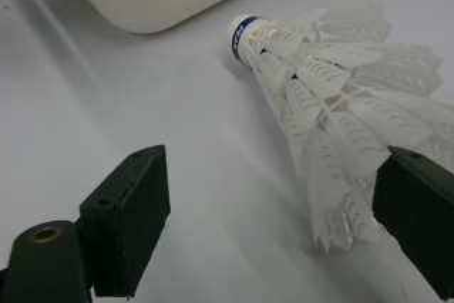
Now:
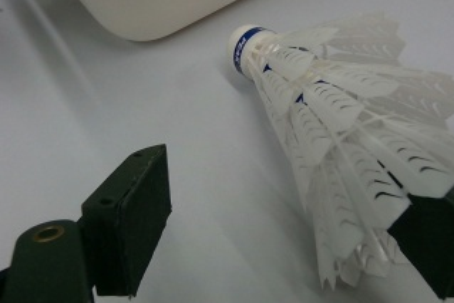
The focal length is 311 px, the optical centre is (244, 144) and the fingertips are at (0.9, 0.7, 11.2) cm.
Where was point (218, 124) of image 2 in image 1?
[218, 110]
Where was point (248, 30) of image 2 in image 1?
[245, 19]
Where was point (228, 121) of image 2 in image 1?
[227, 107]
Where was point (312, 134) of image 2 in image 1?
[304, 104]
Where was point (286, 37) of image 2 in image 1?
[280, 22]
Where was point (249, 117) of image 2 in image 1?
[248, 102]
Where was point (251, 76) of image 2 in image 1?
[248, 61]
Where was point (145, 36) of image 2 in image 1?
[148, 28]
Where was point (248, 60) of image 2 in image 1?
[245, 47]
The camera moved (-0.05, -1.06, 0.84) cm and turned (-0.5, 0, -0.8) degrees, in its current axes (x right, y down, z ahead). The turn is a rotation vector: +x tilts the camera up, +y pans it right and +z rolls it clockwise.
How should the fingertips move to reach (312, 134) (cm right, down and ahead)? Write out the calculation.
In image 1: (304, 104)
Lens distortion: small
With the camera's turn undone = (304, 104) rotated by (0.5, 0, 0.8) degrees = (305, 102)
Disparity in y = 102 − 134 = -32 px
Pixels from centre = 102 − 144 = -42 px
Depth = (focal length × move down − pixels from centre × move ahead) / disparity = (311 × (-1.06) − (-42) × 0.84) / (-32) = (-329.66 − (-35.28)) / (-32) = -294.38 / (-32) = 9.2 cm
Right of the camera = (x − centre x) × depth / focal length = (312 − 244) × 9.2 / 311 = 2.0 cm
Down from the camera = (y − centre y) × depth / focal length = (134 − 144) × 9.2 / 311 = -0.3 cm
Offset = (right, down, depth) − fingertips = (2.0, -0.3, 9.2) − (0.9, 0.7, 11.2) = (1.1, -1.0, -2.0) cm
Would closing now pinch that exact spot? maybe
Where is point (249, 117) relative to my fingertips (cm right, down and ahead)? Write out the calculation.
In image 1: (248, 102)
Lens distortion: small
With the camera's turn undone = (248, 102) rotated by (0.5, 0, 0.8) degrees = (249, 99)
Disparity in y = 99 − 117 = -18 px
Pixels from centre = 99 − 144 = -45 px
Depth = (focal length × move down − pixels from centre × move ahead) / disparity = (311 × (-1.06) − (-45) × 0.84) / (-18) = (-329.66 − (-37.8)) / (-18) = -291.86 / (-18) = 16.2 cm
Right of the camera = (x − centre x) × depth / focal length = (249 − 244) × 16.2 / 311 = 0.3 cm
Down from the camera = (y − centre y) × depth / focal length = (117 − 144) × 16.2 / 311 = -1.4 cm
Offset = (right, down, depth) − fingertips = (0.3, -1.4, 16.2) − (0.9, 0.7, 11.2) = (-0.6, -2.1, 5.0) cm
Would closing now pinch that exact spot? no
